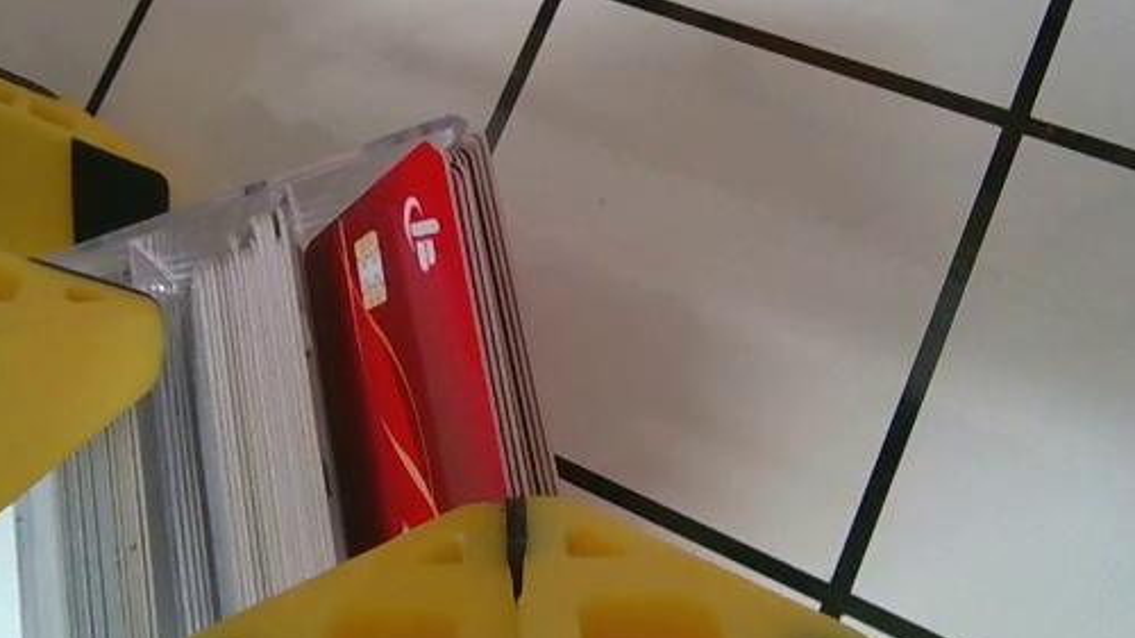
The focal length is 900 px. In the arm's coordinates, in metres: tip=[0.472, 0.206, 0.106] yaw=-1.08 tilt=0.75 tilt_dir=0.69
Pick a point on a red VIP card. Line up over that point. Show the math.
Red VIP card: pixel (412, 409)
Where the gripper would land: (602, 512)
Gap right in the image ≈ -0.018 m
Gap up in the image ≈ 0.017 m
Image right, in the arm's axes = (cos(yaw), sin(yaw)) = (cos(-1.08), sin(-1.08)) = (0.471, -0.882)
Image up, in the arm's axes = (-sin(yaw), cos(yaw)) = (0.882, 0.471)
Move = gap right × image right + gap up × image up = -0.018 × (0.471, -0.882) + 0.017 × (0.882, 0.471) = (0.007, 0.024) m
Target = tip + move = (0.472, 0.206) + (0.007, 0.024) = (0.479, 0.230) m
Length of the move = √(0.007² + 0.024²) = 0.025 m
Lined up before moving (within 0.02 m)? 0.025 ≥ 0.02, so no
